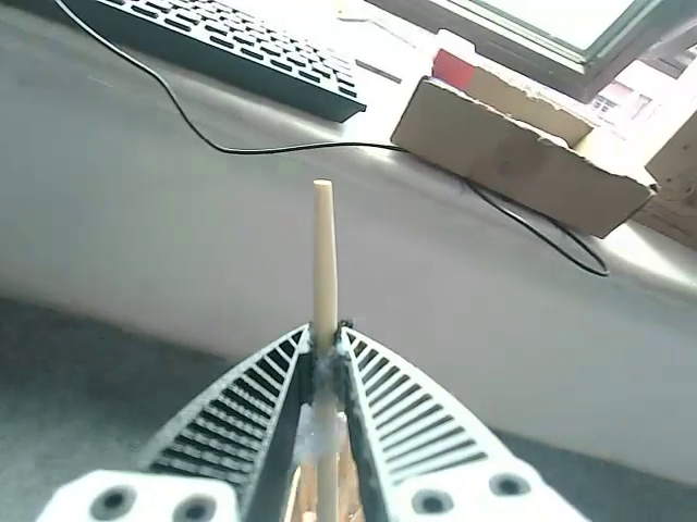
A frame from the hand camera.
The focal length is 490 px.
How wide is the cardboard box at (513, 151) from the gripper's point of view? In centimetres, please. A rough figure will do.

Probably around 5 centimetres.

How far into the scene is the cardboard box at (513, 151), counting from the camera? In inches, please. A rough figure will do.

It's 13 inches away.

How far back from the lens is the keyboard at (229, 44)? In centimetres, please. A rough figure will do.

About 32 centimetres from the camera.

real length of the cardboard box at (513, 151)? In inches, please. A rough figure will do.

Around 7 inches long.

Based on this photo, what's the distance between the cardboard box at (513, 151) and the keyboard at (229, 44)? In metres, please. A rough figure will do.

Somewhere around 0.20 metres.

